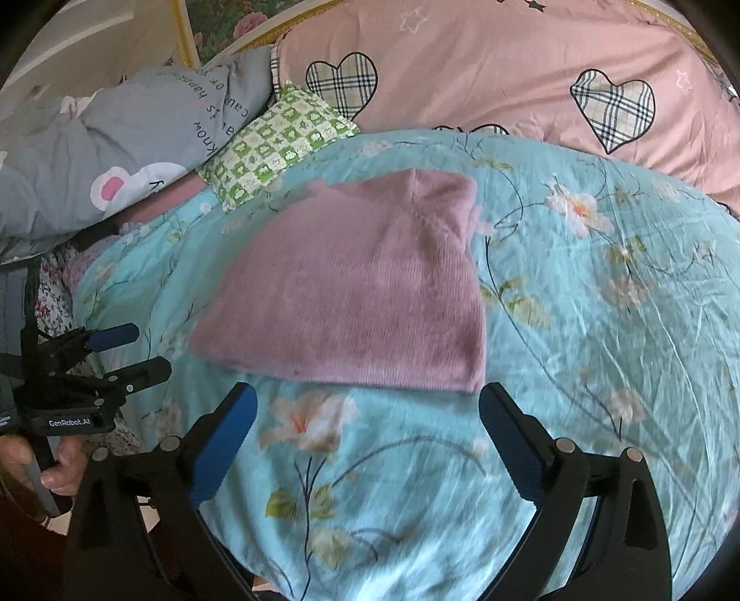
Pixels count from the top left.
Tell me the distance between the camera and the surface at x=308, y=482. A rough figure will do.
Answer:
15 centimetres
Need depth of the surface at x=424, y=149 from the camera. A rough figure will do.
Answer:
44 centimetres
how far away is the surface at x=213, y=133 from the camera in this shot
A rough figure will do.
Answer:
46 centimetres
